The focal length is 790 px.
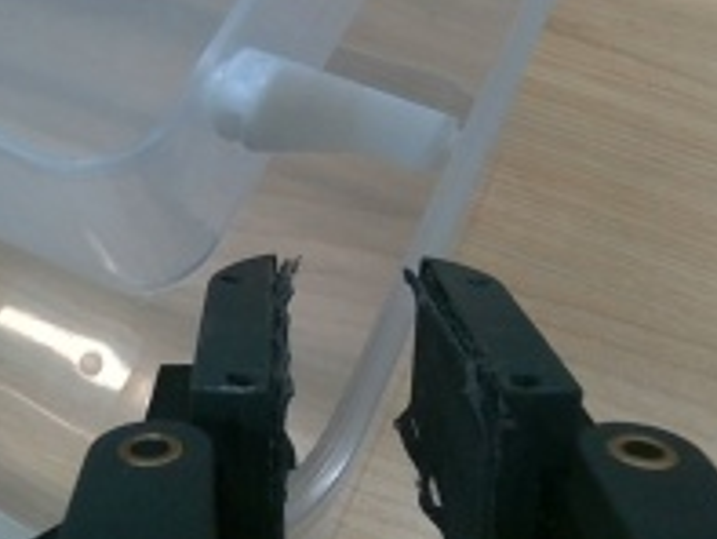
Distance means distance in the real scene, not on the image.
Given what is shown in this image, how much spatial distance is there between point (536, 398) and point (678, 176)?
0.617ft

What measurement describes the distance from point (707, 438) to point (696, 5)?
0.499 feet

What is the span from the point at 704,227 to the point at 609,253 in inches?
1.13

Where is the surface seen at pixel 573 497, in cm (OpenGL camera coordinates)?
(1.9, -2.0, -7.3)

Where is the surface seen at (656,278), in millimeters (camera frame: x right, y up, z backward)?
(81, -3, -227)

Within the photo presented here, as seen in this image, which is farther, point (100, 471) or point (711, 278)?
point (711, 278)

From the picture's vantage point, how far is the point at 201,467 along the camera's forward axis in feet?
0.22

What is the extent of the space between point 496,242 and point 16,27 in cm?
18.9

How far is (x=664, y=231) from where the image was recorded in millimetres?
234

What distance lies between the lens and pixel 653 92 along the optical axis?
25.9 centimetres

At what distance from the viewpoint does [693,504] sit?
0.217 feet

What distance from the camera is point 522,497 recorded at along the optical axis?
0.257ft

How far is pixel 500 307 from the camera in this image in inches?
3.71

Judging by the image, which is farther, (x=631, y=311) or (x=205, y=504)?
(x=631, y=311)

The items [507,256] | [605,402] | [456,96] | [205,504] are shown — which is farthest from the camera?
[456,96]

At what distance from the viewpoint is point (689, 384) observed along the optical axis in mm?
212

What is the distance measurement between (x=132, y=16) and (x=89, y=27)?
0.64 inches

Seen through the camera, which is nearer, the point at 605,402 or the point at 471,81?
the point at 605,402

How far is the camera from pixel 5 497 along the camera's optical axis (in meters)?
0.20

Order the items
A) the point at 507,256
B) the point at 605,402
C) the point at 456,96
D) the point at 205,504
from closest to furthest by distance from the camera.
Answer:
the point at 205,504
the point at 605,402
the point at 507,256
the point at 456,96

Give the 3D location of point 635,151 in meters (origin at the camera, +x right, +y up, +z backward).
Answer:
(0.083, 0.036, -0.248)

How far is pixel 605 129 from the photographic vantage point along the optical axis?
25.2 cm

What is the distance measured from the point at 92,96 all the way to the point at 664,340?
19.5cm
